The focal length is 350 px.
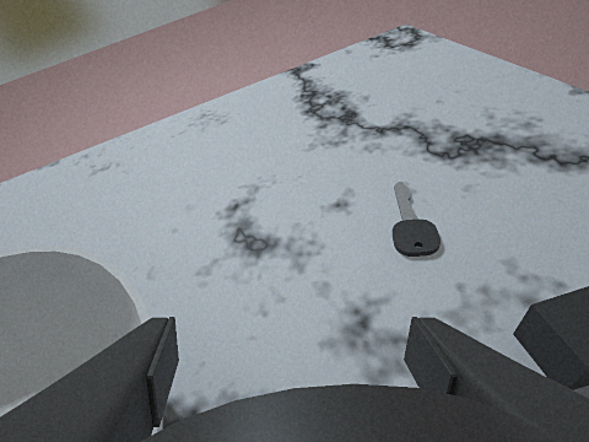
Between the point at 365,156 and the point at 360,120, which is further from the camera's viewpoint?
the point at 360,120

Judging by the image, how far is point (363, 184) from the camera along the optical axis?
0.218 m

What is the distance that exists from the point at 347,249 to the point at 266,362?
0.071m

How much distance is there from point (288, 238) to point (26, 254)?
0.422 ft

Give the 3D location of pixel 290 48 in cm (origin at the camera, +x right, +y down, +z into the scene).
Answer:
(-3.6, -130.2, 262.4)

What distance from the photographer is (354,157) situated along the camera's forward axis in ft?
0.778

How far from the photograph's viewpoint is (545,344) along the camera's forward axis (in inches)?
5.04

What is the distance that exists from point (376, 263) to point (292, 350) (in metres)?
0.060

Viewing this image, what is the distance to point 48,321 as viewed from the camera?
15.9 centimetres

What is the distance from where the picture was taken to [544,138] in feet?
0.718

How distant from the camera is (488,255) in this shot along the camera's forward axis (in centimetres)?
17.1

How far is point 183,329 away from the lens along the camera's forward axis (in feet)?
0.554

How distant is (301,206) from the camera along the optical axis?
21.4cm

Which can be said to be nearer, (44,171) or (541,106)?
(541,106)

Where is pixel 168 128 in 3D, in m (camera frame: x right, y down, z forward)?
(-0.117, -0.086, 0.314)

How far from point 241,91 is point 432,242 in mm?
243

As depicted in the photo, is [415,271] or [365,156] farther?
[365,156]

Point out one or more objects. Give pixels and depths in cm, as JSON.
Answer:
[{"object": "key", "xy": [412, 228], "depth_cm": 18.4}, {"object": "cube", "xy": [583, 338], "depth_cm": 11.9}]
